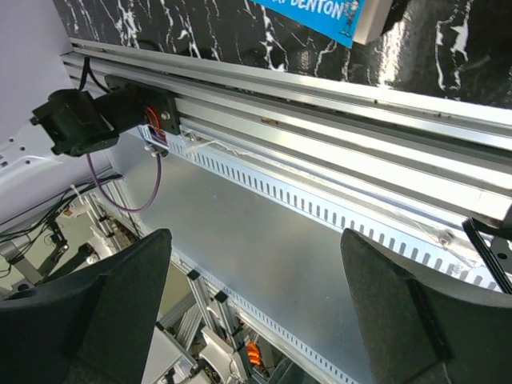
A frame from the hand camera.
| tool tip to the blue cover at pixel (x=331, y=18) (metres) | 0.157 |
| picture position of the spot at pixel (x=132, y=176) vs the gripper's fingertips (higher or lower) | higher |
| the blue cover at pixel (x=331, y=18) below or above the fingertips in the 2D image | above |
